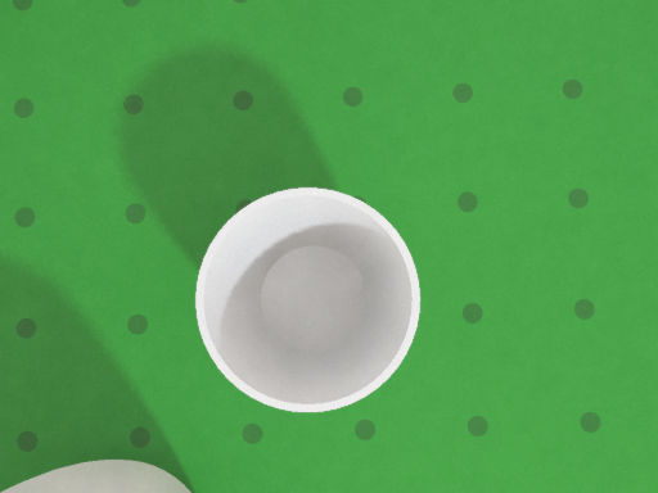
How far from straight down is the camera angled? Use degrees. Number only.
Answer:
4
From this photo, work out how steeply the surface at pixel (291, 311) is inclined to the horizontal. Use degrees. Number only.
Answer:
0
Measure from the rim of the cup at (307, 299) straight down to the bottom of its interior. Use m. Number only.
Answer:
0.083
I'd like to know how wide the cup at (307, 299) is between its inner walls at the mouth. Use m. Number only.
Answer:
0.068
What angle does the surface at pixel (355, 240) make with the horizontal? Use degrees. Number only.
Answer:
79
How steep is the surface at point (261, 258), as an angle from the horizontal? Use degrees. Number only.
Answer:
77
